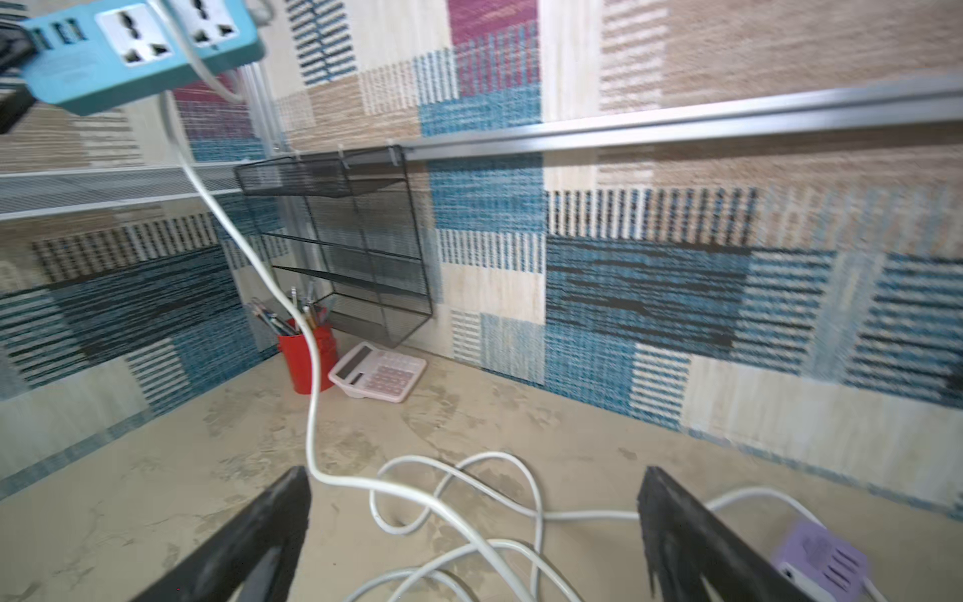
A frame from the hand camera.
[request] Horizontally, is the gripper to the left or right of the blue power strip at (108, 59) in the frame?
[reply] right
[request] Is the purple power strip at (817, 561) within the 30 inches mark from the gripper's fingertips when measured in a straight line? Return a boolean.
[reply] true
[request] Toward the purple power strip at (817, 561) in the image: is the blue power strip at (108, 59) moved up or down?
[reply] down
